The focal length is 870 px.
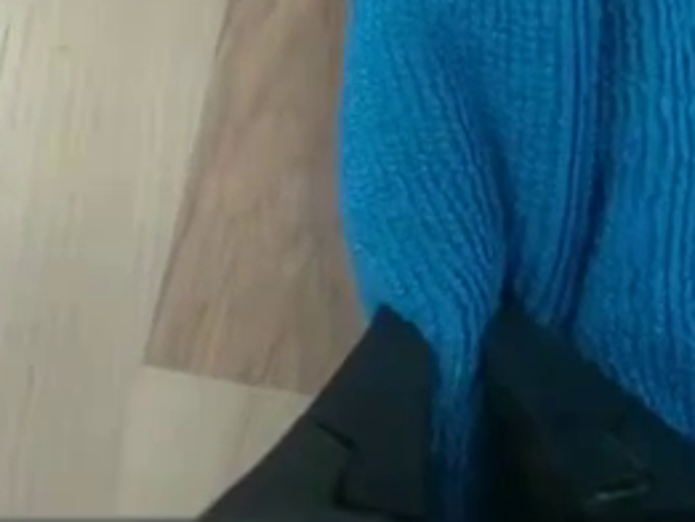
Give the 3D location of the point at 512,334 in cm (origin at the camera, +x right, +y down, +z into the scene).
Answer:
(1.8, 0.8, 9.5)

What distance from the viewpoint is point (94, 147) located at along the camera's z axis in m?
0.119

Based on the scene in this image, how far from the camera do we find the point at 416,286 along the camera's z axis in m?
0.097

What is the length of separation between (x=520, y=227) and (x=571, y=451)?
0.128 ft

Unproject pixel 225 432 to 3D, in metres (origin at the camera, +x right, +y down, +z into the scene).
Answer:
(-0.016, 0.022, 0.113)

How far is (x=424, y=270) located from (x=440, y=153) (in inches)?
0.60

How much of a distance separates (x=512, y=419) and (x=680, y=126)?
0.153 ft

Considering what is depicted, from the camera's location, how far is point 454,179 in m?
0.102

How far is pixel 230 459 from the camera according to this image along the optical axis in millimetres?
113

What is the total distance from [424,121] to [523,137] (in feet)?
0.040

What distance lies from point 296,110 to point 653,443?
6.8 cm

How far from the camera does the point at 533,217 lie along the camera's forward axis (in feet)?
0.344

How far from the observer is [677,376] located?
0.102 m

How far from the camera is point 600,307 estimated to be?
0.343 ft

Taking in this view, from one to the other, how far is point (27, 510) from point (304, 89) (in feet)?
0.216

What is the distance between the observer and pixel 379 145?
10.6cm

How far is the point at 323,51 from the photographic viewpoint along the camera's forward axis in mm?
120

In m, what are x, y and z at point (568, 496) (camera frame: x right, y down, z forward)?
(0.017, 0.018, 0.068)
